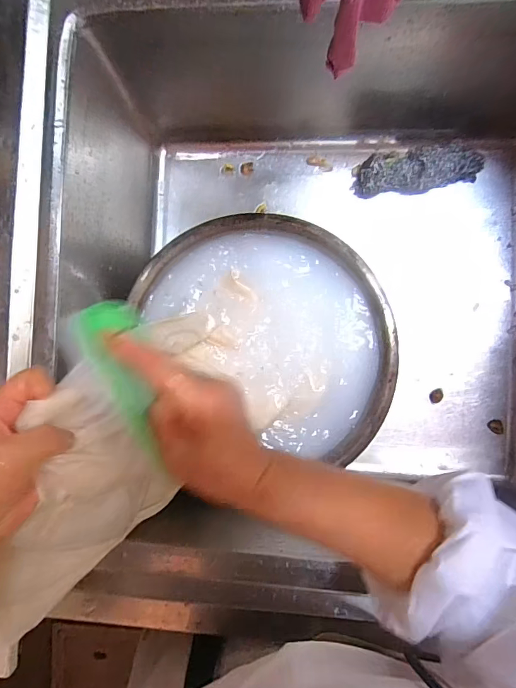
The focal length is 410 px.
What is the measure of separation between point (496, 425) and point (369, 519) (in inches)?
16.44

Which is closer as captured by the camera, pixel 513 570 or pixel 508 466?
pixel 513 570

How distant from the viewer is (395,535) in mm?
259

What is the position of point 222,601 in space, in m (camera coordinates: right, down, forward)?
(-0.031, 0.228, 0.365)

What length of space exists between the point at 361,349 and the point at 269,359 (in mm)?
117

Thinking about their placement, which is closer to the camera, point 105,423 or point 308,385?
point 105,423

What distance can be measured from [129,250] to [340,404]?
348mm

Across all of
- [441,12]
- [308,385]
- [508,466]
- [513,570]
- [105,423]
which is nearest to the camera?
[513,570]

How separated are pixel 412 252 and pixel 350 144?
18.4cm

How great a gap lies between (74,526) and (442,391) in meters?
0.498

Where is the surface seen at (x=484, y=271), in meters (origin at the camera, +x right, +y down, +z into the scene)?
(0.330, -0.106, 0.602)

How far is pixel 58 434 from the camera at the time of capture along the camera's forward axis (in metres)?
0.270

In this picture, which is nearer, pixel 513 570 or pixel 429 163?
pixel 513 570

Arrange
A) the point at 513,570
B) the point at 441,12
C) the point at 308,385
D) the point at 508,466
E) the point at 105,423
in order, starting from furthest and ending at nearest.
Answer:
the point at 508,466
the point at 308,385
the point at 441,12
the point at 105,423
the point at 513,570

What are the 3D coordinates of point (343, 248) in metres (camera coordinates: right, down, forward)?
(0.105, -0.118, 0.507)

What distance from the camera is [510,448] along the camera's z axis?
22.95 inches

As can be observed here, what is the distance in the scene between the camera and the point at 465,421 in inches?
23.38

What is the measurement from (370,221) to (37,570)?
58.3cm

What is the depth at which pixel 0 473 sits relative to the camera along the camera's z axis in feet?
0.801

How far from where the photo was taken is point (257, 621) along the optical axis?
35.7cm

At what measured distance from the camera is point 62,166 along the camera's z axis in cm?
39.8

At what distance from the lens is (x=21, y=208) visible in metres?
0.393

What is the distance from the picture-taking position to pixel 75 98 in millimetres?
408
